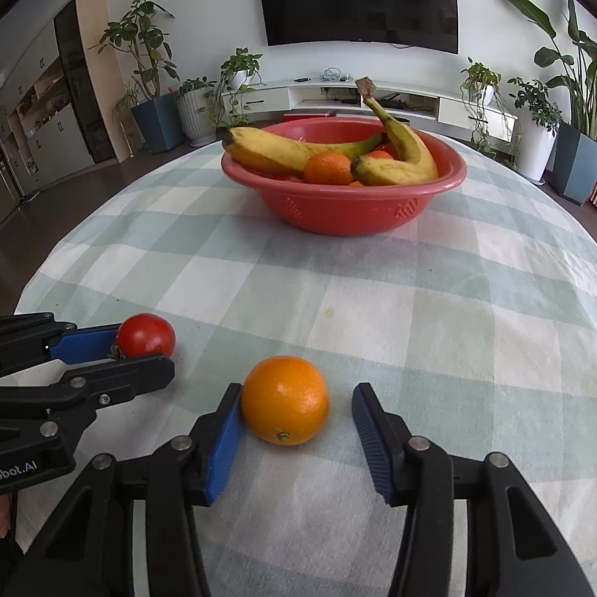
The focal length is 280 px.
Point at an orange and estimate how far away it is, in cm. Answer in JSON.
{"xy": [285, 400], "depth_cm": 10.0}
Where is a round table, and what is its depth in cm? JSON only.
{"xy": [481, 321], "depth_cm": 14.1}
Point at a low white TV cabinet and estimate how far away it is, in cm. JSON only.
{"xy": [343, 96], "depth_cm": 157.7}
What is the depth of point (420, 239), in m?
0.189
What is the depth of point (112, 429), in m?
0.121
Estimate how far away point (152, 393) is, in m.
0.135
